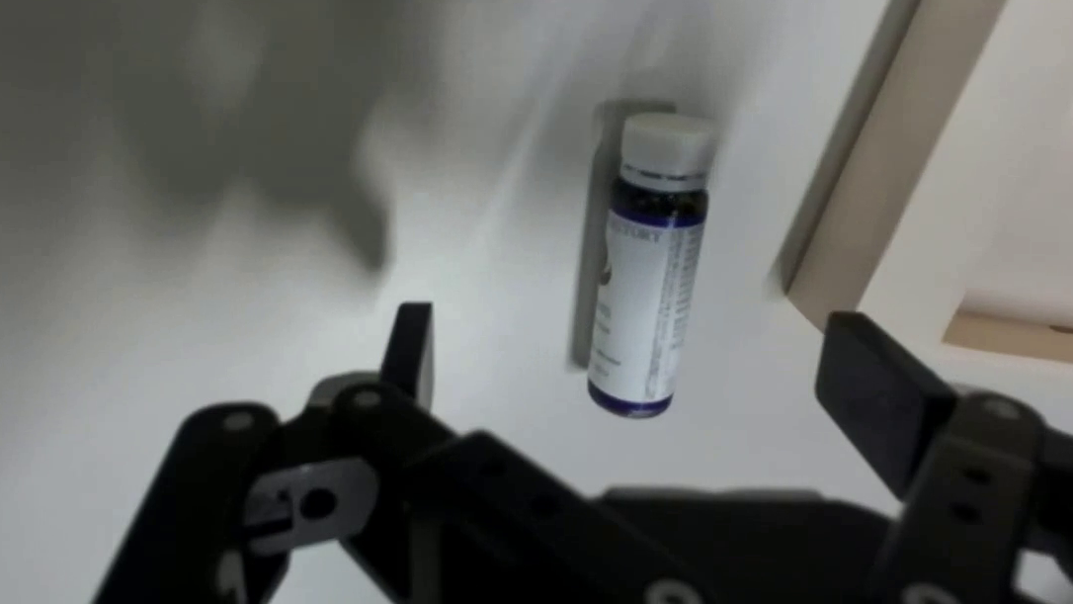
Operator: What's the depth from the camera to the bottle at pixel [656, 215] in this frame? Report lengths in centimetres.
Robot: around 18.3cm
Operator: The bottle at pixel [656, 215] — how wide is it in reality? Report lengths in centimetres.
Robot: around 2.4cm
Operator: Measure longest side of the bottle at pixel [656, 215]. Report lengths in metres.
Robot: around 0.085m
